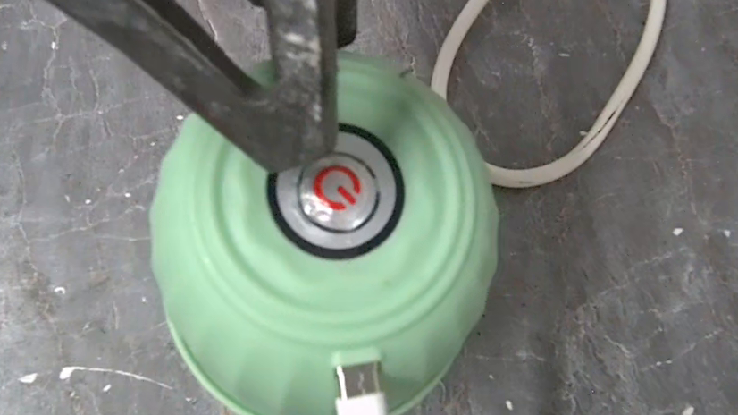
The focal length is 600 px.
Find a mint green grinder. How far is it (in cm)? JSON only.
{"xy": [320, 268], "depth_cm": 12.3}
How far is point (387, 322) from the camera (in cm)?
12.3
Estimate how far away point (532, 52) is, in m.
0.284
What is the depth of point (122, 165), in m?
0.238
